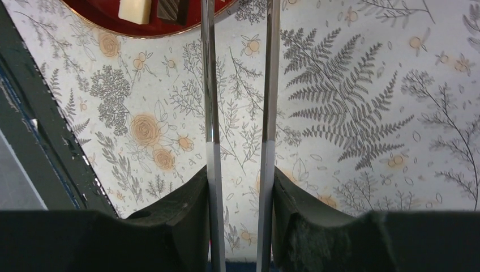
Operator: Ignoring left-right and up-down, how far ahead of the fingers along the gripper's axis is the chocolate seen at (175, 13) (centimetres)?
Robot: about 16 cm
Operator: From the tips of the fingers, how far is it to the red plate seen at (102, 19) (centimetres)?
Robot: about 23 cm
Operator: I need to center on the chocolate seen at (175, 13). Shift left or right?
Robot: left
